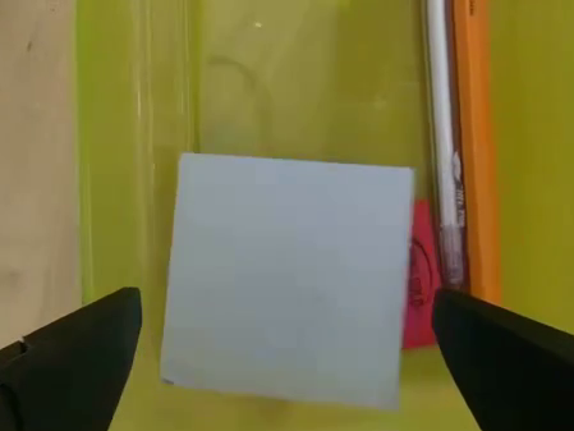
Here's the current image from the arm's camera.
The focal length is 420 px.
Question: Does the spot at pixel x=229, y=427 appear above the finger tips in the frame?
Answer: no

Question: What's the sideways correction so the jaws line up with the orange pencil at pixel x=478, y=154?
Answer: right: 6.4 centimetres

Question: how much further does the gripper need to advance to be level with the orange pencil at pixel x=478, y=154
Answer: 4.2 centimetres

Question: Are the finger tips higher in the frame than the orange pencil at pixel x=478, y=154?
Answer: no

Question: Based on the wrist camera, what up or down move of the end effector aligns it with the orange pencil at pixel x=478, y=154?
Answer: up: 3.2 centimetres

